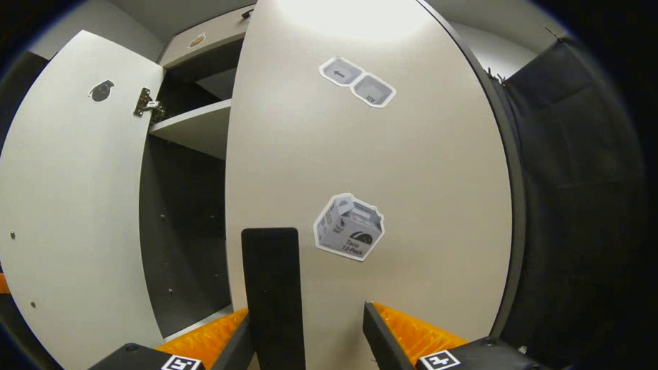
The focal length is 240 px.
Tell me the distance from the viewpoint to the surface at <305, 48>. Approximately 161mm.
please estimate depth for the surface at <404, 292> Approximately 132mm.
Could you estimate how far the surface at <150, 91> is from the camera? Approximately 294mm.
